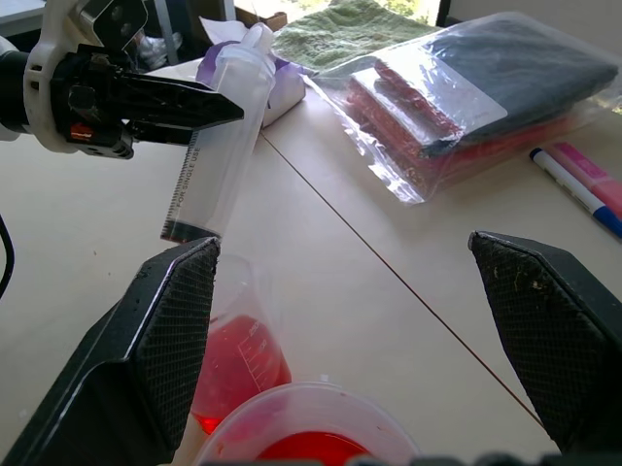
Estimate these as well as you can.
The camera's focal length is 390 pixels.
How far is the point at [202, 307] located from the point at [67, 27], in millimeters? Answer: 205 mm
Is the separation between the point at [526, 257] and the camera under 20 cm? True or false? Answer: true
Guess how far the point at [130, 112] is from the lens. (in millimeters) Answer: 205 mm
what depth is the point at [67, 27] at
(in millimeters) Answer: 207 mm
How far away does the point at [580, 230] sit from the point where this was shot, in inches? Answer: 13.9 in
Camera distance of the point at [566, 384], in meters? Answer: 0.066 m
